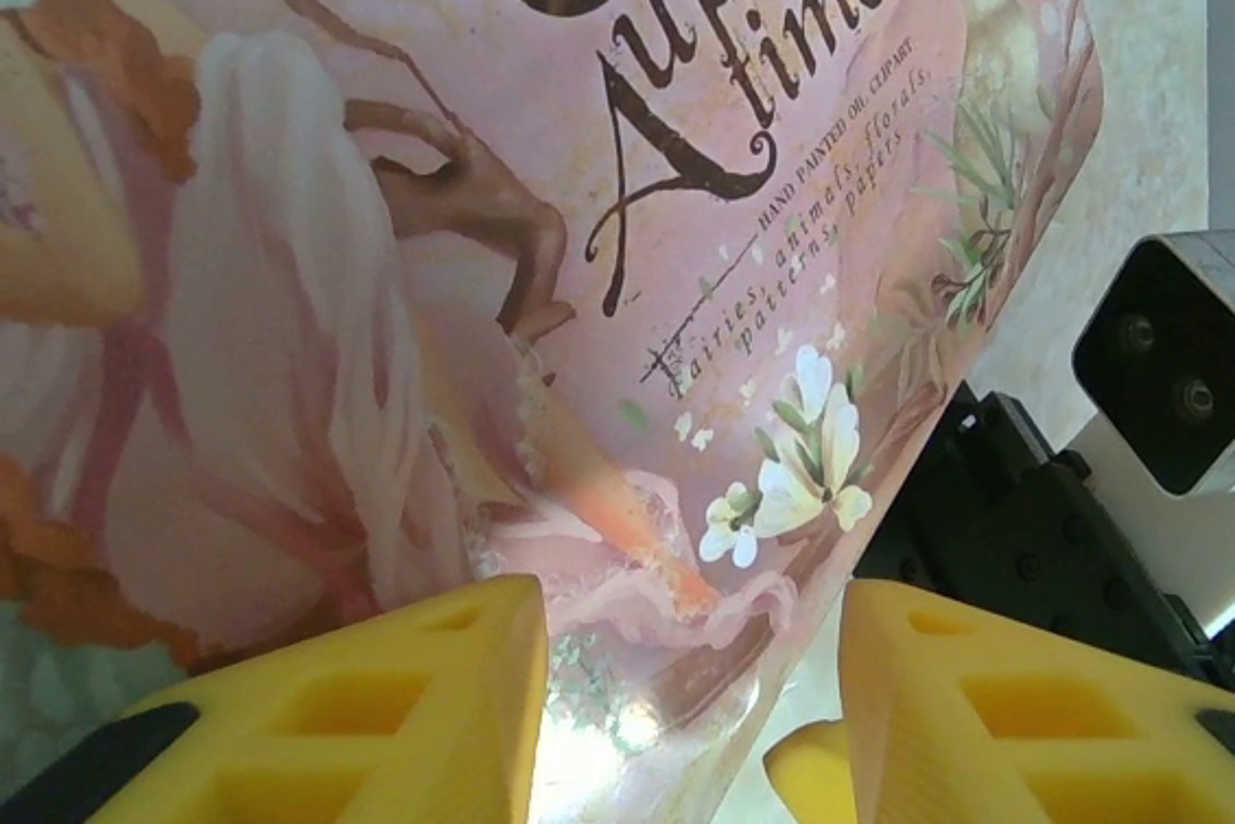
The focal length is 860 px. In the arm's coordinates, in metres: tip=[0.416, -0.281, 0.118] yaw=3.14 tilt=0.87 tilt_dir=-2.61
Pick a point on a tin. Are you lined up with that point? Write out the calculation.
Tin: at (547, 213)
Spot straight below the gripper: (605, 584)
Gap right in the image ≈ -0.009 m
Gap up in the image ≈ 0.044 m
Image right, in the arm's axes = (cos(yaw), sin(yaw)) = (cos(3.14), sin(3.14)) = (-1.000, 0.002)
Image up, in the arm's axes = (-sin(yaw), cos(yaw)) = (-0.002, -1.000)
Move = gap right × image right + gap up × image up = -0.009 × (-1.000, 0.002) + 0.044 × (-0.002, -1.000) = (0.009, -0.044) m
New position = tip + move = (0.416, -0.281) + (0.009, -0.044) = (0.425, -0.325) m
Distance to move = √(0.009² + (-0.044)²) = 0.045 m
Lined up (within 0.02 m)? 0.045 ≥ 0.02, so no
